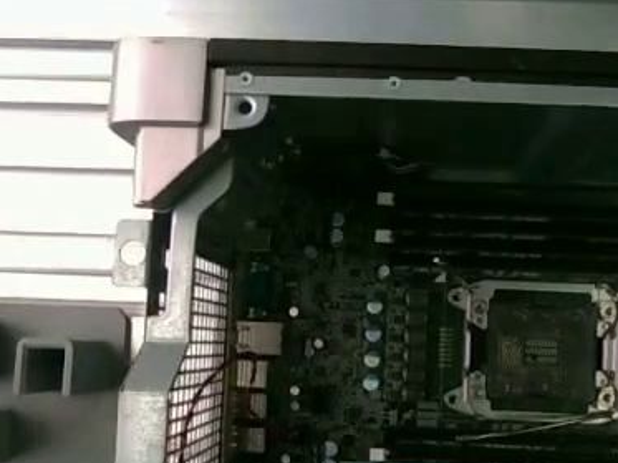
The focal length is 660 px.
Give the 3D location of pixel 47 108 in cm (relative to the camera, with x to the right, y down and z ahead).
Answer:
(-15.7, -7.3, 42.9)

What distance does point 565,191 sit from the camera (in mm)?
352

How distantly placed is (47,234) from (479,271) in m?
0.257

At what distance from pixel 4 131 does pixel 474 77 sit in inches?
12.57

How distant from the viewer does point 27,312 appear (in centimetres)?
40.4

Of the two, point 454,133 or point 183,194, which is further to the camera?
point 454,133

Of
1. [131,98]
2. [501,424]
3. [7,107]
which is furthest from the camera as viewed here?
[7,107]

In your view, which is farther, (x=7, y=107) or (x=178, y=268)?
(x=7, y=107)

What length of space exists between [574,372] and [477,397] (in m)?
0.054

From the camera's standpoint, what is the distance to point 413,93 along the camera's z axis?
221mm

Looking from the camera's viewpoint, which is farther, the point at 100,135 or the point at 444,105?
the point at 100,135

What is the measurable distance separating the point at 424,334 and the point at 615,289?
107 millimetres

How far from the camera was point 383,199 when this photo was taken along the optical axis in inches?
13.76

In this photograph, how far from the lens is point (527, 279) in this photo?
1.141 ft

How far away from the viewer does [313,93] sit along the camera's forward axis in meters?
0.226

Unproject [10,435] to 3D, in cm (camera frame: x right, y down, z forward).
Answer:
(-17.1, 11.8, 39.2)

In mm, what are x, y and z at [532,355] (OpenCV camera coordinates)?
(121, 67, 340)

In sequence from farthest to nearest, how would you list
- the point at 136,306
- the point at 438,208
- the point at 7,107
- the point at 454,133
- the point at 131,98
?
the point at 7,107
the point at 136,306
the point at 438,208
the point at 454,133
the point at 131,98

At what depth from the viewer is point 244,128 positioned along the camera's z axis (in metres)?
0.231

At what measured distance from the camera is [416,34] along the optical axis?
1.323 ft

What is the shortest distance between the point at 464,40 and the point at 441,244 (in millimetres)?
130

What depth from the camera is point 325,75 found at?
226 millimetres

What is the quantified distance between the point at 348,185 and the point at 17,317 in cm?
21.0
